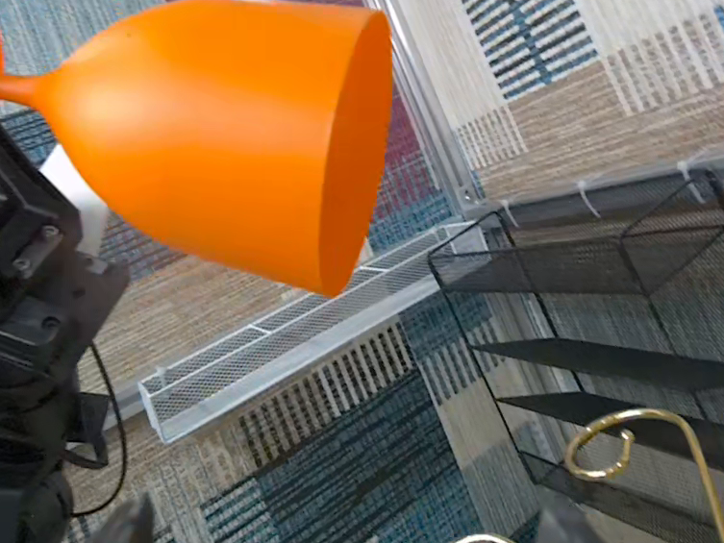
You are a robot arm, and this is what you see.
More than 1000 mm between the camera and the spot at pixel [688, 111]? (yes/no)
no
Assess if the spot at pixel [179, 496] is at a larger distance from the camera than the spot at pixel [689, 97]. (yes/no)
yes
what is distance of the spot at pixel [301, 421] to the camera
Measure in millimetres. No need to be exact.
840 mm
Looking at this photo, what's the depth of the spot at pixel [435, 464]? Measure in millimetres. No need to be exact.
914 mm
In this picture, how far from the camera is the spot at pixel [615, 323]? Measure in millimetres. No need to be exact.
807 mm
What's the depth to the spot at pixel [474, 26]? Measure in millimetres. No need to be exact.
776 mm
